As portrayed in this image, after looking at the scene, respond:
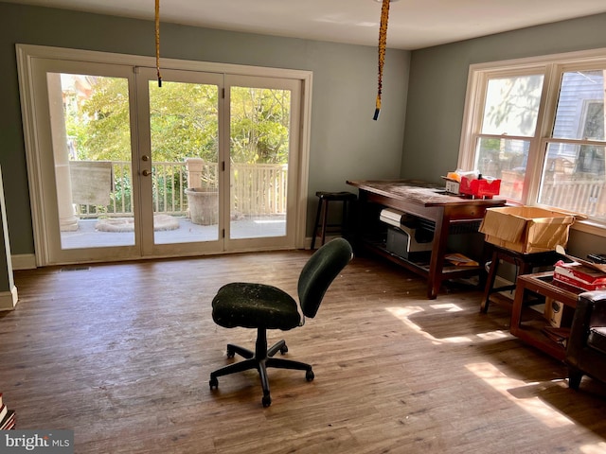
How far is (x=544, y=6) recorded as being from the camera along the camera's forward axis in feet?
9.70

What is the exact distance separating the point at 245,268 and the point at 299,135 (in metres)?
1.63

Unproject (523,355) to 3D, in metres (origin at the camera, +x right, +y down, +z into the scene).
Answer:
(1.47, 0.86, 2.84)

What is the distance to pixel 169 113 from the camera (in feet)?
14.0

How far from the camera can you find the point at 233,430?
6.66 ft

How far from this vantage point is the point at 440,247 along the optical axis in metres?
3.61

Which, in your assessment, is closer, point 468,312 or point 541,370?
point 541,370

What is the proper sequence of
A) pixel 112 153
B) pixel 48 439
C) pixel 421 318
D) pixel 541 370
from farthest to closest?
1. pixel 112 153
2. pixel 421 318
3. pixel 541 370
4. pixel 48 439

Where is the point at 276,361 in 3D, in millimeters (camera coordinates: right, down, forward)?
(-149, 772, 2426)

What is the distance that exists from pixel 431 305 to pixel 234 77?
9.80ft

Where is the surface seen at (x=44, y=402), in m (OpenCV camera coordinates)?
(-1.32, 0.90, 2.17)

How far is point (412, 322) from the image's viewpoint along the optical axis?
327cm

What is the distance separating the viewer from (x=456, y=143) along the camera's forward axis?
4.44m

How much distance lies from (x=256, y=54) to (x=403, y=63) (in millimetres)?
1802

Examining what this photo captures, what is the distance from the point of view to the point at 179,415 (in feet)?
6.93

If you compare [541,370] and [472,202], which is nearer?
[541,370]

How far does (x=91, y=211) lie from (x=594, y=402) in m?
4.35

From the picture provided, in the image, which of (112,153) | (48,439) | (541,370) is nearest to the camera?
(48,439)

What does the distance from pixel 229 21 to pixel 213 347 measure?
9.49ft

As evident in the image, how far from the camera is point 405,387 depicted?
7.97 feet

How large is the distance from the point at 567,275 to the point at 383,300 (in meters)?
1.42

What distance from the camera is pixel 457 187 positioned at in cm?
393

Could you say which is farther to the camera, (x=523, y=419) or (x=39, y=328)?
(x=39, y=328)
